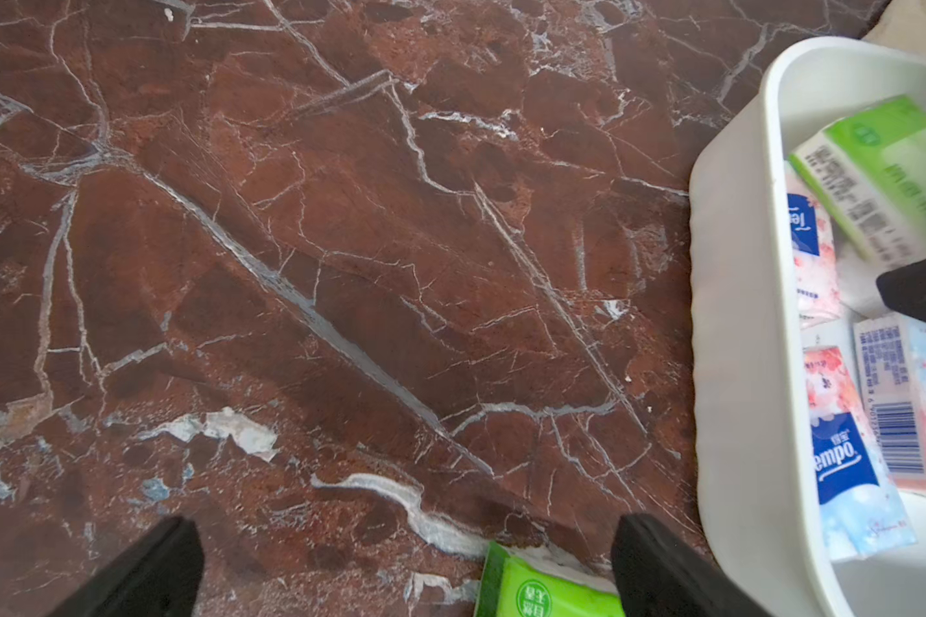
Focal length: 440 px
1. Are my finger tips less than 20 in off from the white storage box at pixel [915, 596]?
yes
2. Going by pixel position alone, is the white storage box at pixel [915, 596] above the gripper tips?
No.
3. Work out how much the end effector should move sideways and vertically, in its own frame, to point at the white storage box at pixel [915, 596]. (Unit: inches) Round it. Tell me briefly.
Move 9 in to the right and 4 in down.
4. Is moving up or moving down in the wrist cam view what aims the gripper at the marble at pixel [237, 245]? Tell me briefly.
Go up to aim at the marble at pixel [237, 245].
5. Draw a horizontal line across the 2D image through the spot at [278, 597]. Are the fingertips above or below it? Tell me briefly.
The fingertips appear above the spot at [278, 597] in the 2D image.
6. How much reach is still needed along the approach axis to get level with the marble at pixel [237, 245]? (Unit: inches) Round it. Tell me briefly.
Approximately 5 in.
